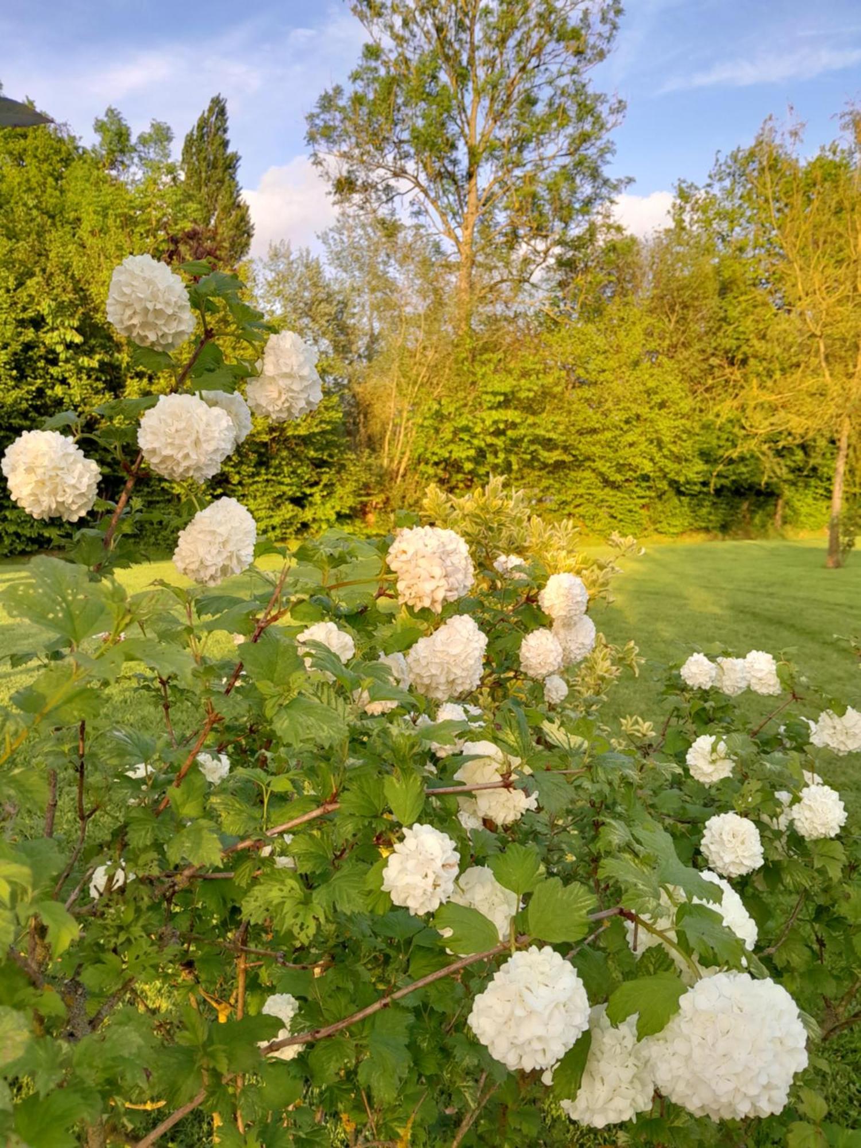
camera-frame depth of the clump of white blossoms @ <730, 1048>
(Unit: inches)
16.5 in.

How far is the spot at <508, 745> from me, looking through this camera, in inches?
18.6 in.

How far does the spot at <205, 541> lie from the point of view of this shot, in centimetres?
48.7 cm.

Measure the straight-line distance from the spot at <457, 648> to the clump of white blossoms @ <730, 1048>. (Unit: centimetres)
25.3 cm.

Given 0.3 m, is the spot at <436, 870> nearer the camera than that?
No.

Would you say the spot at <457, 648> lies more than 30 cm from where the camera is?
Yes.

